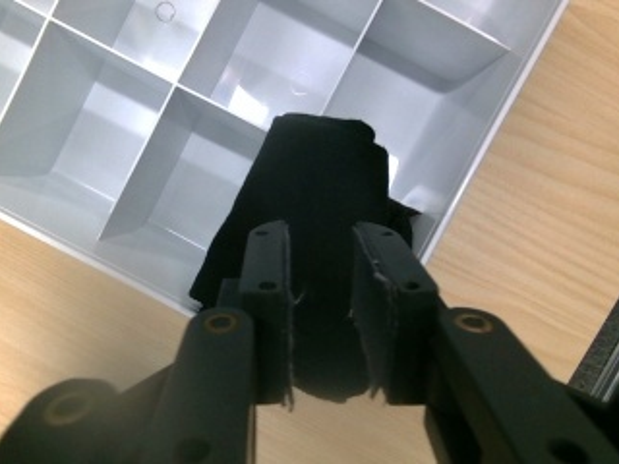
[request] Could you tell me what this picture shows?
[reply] A dark gripper holds a black, cloth-like item over the corner of a pale, compartmented tray on a light wood-grain surface.
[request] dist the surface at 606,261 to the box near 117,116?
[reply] The distance is about 11.3 inches.
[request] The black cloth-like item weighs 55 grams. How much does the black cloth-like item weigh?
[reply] 55 grams
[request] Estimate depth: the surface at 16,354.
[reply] Roughly 9.2 inches.
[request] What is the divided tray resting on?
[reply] The divided tray is resting on a surface with a light wood grain.
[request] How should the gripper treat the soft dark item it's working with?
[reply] Hold it firmly but gently, and lift it clear of the dividers so it doesn't snag.
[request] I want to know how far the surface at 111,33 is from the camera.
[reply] It's roughly 8.6 inches from the lens.
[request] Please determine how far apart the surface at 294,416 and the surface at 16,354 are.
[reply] Approximately 6.6 inches.
